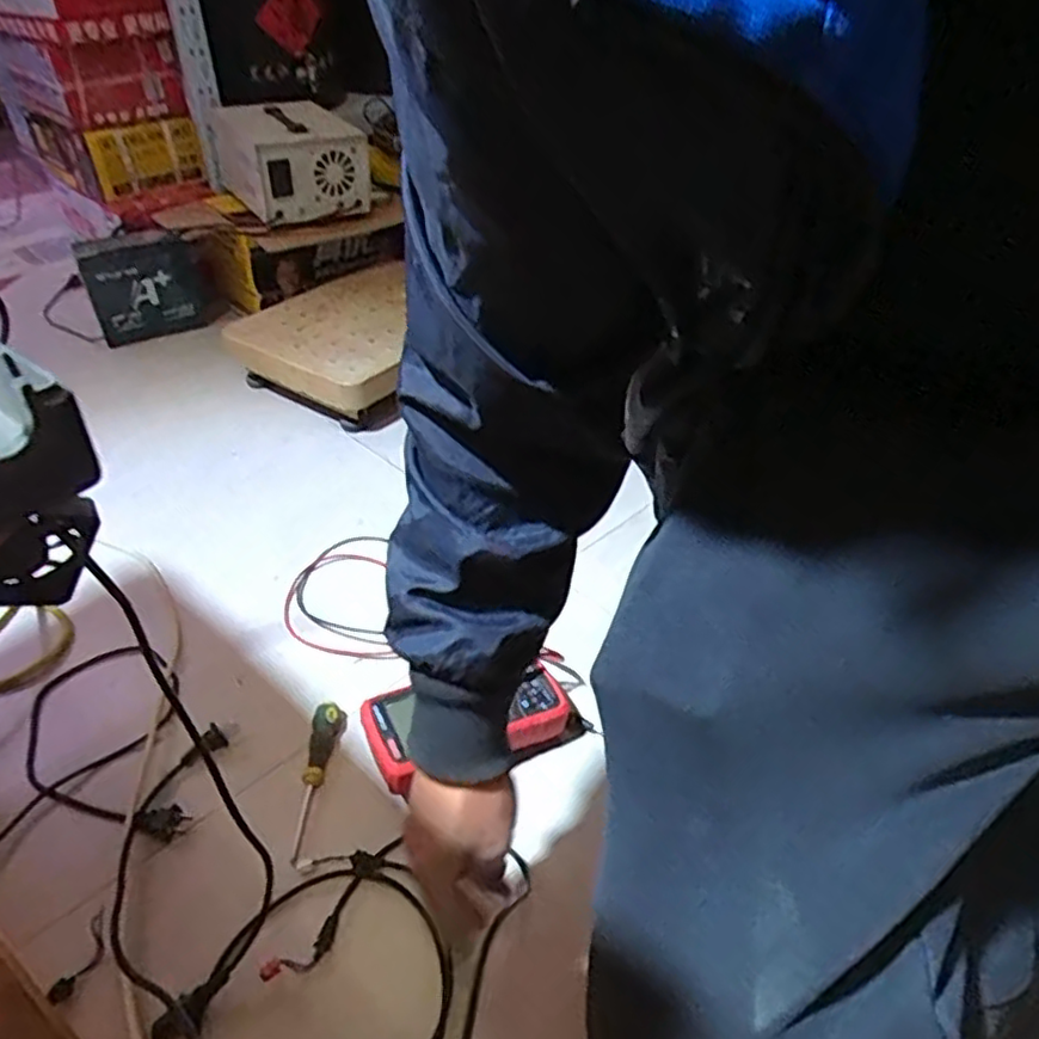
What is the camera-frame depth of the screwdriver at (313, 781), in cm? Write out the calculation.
Opposite edges: (331, 703), (306, 873)
Physical span across the line of sight ≈ 15.9 cm
Span in pixels = √((331 - 306)² + (873 - 703)²) = 172 px
Focal length ≈ 750 px
Distance from the camera = focal length × physical span / span in pixels = 750 × 15.9 / 172 = 69.3 cm
